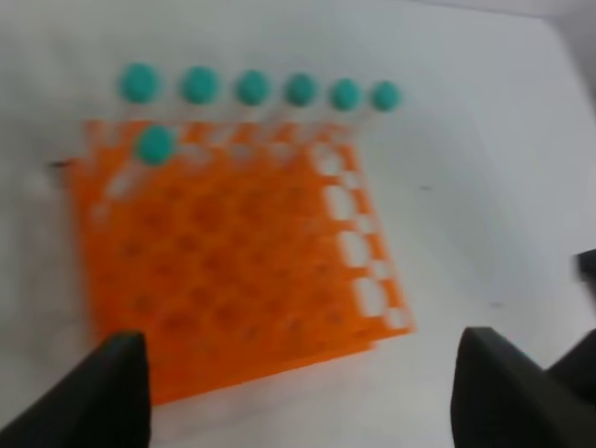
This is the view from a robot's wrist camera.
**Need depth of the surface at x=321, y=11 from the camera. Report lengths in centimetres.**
Close to 65.8 cm.

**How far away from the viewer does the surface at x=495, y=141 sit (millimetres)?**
The surface at x=495, y=141 sits about 715 mm away.

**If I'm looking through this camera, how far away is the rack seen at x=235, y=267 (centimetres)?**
The depth is 43.9 cm.

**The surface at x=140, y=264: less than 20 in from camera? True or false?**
true

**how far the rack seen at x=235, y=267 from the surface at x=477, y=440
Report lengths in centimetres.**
approx 33.4 cm

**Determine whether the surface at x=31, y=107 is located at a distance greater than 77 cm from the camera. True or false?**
false

